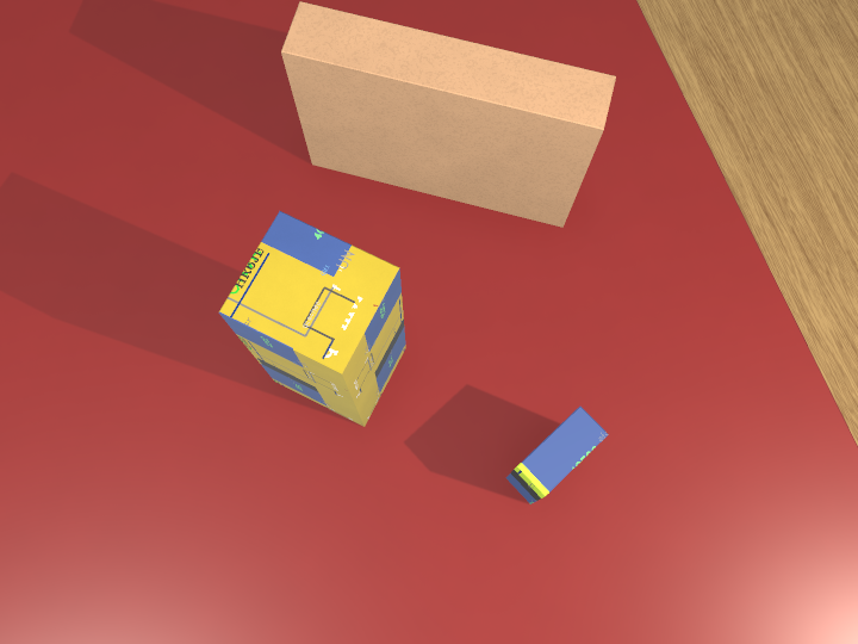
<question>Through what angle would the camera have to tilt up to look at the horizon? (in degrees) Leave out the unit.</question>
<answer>74</answer>
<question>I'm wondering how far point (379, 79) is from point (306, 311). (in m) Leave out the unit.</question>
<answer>0.205</answer>
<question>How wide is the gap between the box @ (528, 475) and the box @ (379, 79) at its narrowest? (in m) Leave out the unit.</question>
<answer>0.191</answer>
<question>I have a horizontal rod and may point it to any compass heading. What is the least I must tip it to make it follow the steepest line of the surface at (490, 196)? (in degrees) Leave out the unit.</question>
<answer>90</answer>
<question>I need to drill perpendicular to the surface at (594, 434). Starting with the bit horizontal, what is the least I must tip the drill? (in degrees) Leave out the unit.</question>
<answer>90</answer>
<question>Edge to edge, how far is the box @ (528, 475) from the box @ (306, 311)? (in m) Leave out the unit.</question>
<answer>0.133</answer>
